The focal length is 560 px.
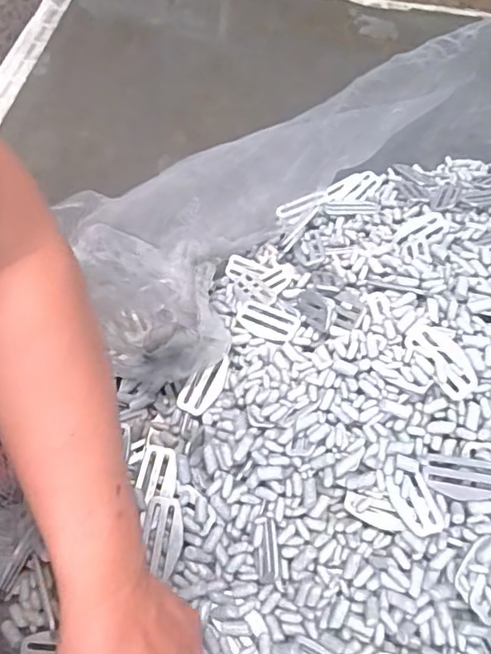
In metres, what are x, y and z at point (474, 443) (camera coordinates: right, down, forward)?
(0.165, 0.084, 0.395)

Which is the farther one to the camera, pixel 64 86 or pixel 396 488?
pixel 64 86

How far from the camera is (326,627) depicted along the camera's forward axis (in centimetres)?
38.7

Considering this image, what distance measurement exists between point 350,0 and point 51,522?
843 millimetres

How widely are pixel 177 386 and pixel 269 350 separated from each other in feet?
0.29

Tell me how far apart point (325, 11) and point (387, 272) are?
1.810 feet

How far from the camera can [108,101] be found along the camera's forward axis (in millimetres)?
696

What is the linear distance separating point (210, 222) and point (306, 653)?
37.3 cm

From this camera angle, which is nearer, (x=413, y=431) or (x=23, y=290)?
(x=23, y=290)

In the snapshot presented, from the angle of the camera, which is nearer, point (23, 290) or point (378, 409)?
point (23, 290)

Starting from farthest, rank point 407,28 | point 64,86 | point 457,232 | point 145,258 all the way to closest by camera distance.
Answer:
point 407,28, point 64,86, point 457,232, point 145,258

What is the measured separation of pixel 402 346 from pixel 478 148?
36.8cm

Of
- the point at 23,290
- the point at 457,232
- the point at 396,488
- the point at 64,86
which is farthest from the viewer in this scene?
the point at 64,86

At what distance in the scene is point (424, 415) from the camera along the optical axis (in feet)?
1.36

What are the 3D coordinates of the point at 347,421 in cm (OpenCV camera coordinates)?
(7.7, 7.1, 41.7)

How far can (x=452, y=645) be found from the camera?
36.4 cm

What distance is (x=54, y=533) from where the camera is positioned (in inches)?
11.90

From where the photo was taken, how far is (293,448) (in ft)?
1.37

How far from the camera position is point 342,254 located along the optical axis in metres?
0.53

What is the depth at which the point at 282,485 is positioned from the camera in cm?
42.2

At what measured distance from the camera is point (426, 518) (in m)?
0.39

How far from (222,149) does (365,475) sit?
0.38 m

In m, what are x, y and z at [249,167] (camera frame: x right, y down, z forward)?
(0.004, -0.172, 0.599)
